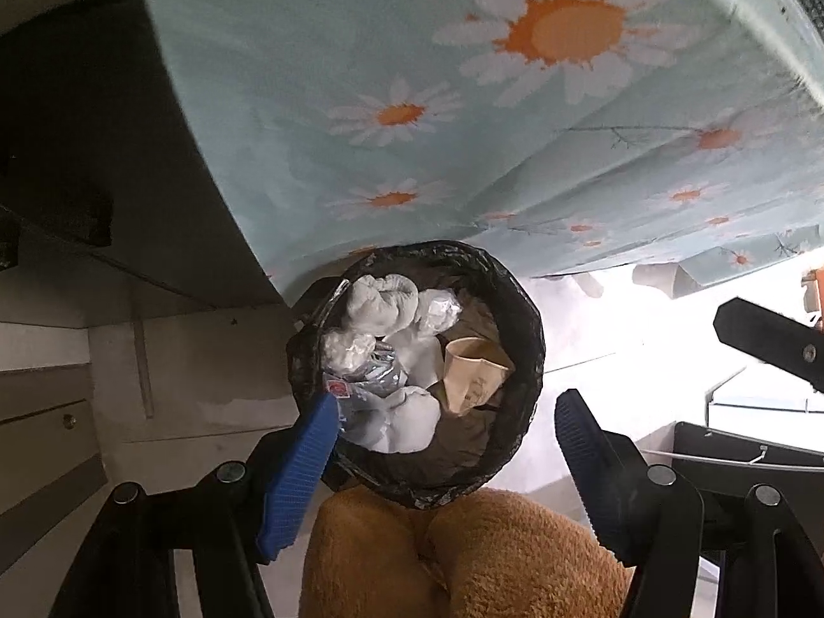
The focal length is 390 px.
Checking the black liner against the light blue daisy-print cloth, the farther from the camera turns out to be the black liner.
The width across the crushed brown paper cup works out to 7 cm.
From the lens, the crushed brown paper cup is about 42 cm away.
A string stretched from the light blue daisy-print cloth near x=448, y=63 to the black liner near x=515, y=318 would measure 35 cm.
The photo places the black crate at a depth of 81 cm.
